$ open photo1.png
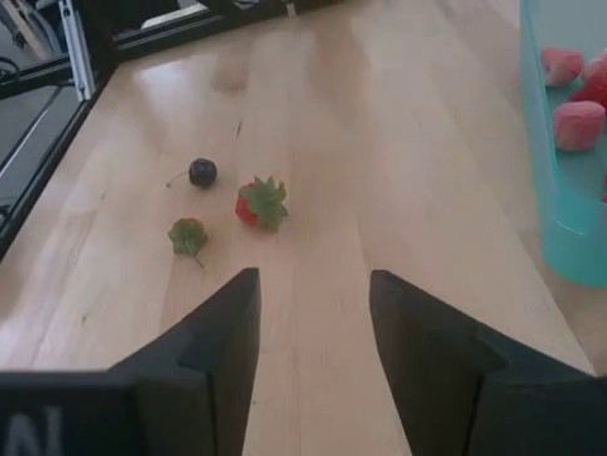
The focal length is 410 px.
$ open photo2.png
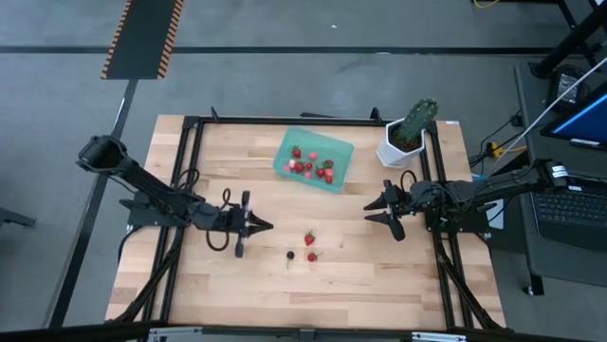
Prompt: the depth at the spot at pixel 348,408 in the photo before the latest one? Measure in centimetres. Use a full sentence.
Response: The spot at pixel 348,408 in the photo before the latest one sits 20.6 cm from the camera.

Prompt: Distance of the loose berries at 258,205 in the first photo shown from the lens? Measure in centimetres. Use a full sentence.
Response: Relative to the camera, the loose berries at 258,205 in the first photo shown sits at a depth of 29.2 cm.

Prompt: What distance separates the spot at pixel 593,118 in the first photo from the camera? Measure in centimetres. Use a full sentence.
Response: The camera depth at the spot at pixel 593,118 in the first photo is 27.2 cm.

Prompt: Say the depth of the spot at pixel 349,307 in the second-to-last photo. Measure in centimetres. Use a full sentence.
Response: The estimated depth of the spot at pixel 349,307 in the second-to-last photo from the camera is 24.5 cm.

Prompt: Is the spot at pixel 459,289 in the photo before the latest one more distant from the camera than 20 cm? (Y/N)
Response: Y

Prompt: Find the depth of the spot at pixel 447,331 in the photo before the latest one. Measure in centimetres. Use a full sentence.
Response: The spot at pixel 447,331 in the photo before the latest one is at a depth of 7.3 cm.

